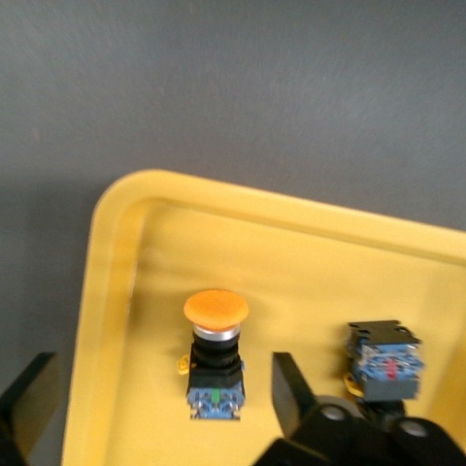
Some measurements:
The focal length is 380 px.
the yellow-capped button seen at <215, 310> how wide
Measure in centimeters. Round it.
4 cm
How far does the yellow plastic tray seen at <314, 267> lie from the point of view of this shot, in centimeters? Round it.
24 cm
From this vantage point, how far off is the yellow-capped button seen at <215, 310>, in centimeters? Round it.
22 cm
